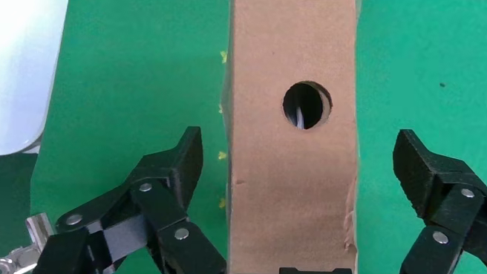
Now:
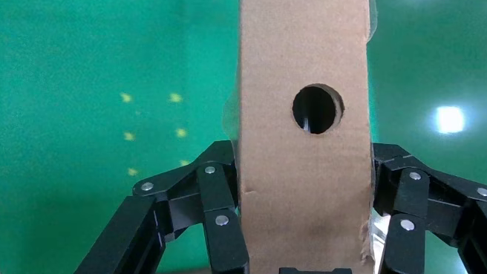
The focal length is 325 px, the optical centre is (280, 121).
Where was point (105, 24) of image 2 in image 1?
out of view
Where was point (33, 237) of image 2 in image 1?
hidden
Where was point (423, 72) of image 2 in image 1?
out of view
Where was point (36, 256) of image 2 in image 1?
hidden
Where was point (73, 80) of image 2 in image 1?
[163, 29]
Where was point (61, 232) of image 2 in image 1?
hidden
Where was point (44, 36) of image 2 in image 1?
out of view
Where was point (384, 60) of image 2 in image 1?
out of view
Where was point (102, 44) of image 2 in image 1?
out of view
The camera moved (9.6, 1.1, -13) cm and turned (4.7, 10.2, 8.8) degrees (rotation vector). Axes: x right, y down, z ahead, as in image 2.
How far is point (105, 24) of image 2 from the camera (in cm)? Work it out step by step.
Same point in image 1: out of view, so can't triangulate
Depth ≈ 52.4 cm
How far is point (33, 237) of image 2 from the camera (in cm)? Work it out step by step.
Same point in image 1: hidden, so can't triangulate
Depth ≈ 44.7 cm
